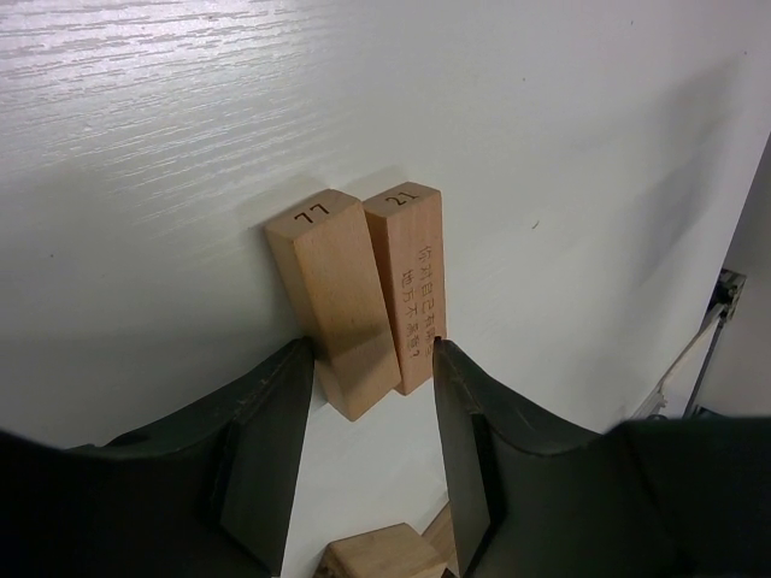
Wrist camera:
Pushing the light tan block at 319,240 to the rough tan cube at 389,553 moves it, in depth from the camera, farther
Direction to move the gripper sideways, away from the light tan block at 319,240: right.
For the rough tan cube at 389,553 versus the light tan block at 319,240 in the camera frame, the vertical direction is down.
